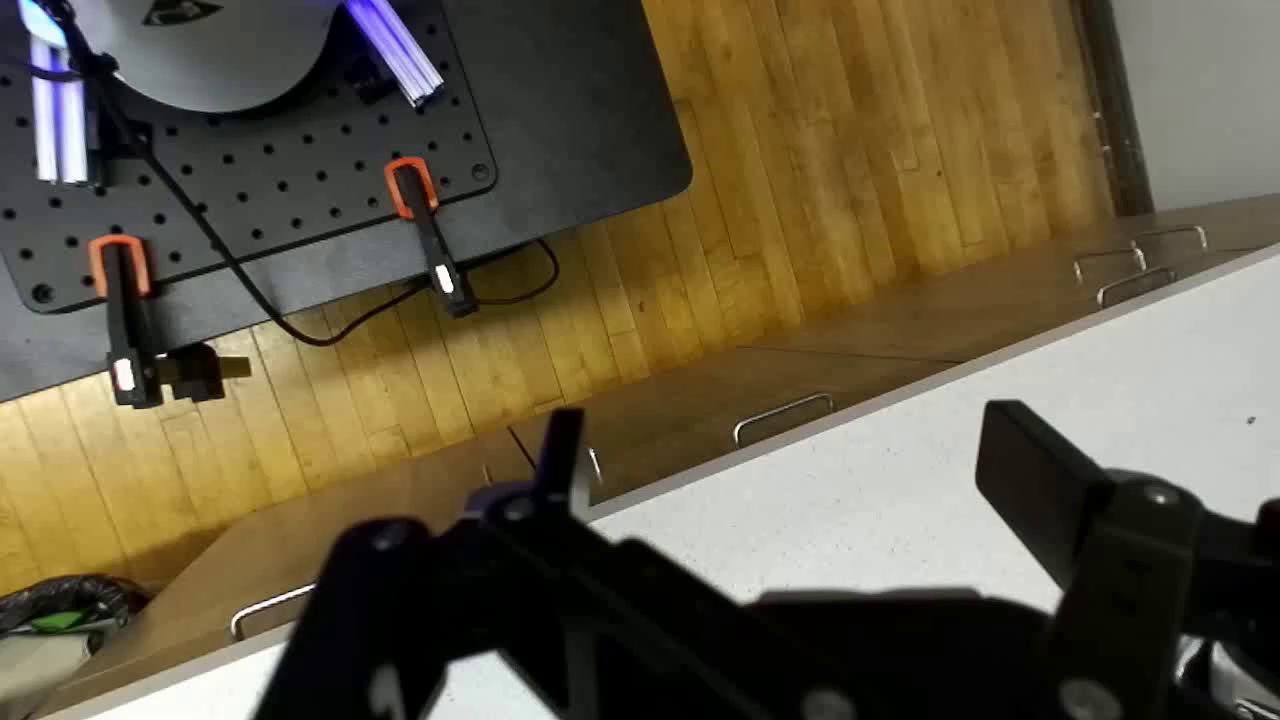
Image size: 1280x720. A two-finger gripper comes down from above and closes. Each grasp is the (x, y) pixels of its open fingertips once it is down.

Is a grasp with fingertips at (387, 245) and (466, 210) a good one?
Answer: Yes

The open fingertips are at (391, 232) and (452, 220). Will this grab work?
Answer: Yes

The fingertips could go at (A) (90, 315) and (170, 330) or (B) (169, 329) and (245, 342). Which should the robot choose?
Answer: A

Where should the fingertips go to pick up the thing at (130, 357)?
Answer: [[98, 324], [158, 317]]

